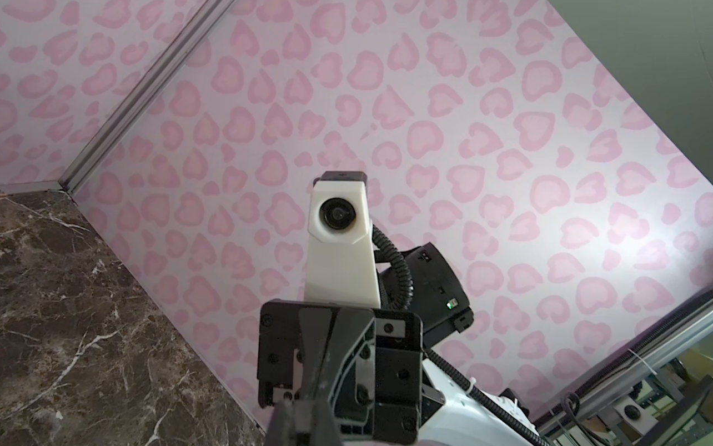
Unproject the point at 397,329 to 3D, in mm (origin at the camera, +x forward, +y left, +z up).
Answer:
(243, -23, -62)

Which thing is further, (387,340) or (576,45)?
(576,45)

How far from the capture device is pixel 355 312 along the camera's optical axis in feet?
0.736

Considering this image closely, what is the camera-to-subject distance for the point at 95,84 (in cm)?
60.0

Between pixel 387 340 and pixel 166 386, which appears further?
pixel 166 386

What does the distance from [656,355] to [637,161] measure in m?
0.335

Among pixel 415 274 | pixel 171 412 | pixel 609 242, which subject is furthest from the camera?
pixel 609 242

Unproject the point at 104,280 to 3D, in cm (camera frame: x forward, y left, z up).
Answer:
(64.9, 48.0, -10.2)

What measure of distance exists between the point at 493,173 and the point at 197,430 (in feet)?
2.320

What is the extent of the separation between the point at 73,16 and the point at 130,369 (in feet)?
1.713

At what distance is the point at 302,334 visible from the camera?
20.4cm

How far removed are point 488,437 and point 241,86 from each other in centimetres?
67.9

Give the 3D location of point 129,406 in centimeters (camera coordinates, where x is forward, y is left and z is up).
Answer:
(54.4, 35.5, -26.7)

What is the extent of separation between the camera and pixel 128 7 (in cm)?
53.7

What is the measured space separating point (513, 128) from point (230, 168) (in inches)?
22.51

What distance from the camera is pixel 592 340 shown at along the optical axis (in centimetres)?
82.4

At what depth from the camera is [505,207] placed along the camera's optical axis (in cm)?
79.1

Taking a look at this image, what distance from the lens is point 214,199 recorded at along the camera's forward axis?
0.779m

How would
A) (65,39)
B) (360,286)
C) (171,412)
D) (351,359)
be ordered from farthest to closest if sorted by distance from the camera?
(171,412) → (65,39) → (360,286) → (351,359)

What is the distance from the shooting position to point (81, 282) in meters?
0.600

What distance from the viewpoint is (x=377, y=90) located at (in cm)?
74.5

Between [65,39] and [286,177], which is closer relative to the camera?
[65,39]

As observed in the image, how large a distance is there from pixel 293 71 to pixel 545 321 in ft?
2.264
